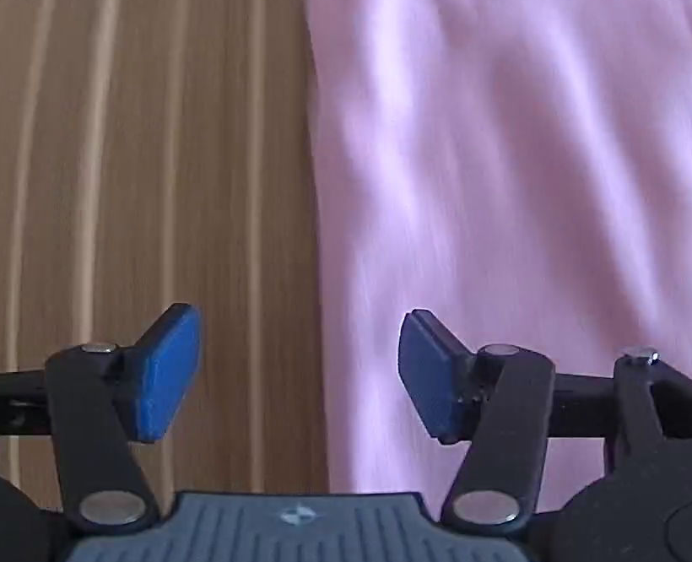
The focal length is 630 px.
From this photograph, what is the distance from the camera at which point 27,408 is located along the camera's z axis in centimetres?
9.3

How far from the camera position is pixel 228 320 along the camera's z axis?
0.185m

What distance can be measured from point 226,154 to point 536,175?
9.6 cm

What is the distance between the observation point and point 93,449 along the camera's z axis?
75mm

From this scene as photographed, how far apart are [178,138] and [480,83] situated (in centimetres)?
9.8

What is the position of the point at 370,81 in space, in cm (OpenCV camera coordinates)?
(0.8, -6.1, 18.8)

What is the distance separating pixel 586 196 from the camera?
186 mm

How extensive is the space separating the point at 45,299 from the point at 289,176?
8.6cm

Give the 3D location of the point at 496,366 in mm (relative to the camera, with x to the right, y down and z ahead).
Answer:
(26, 15, 109)

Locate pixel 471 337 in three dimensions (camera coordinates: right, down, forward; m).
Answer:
(0.036, 0.017, 0.179)

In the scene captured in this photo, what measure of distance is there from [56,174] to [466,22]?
14.4cm

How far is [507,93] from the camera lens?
0.627 ft

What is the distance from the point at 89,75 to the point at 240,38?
0.053m

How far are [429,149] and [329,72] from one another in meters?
0.041

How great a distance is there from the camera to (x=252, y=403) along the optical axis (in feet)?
0.598

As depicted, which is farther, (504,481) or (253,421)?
(253,421)

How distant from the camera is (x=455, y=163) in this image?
186 millimetres

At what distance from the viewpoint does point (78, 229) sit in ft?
0.614

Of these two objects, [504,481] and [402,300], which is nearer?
[504,481]

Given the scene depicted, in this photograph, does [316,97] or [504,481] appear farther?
[316,97]

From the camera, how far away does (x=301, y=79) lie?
0.194 metres
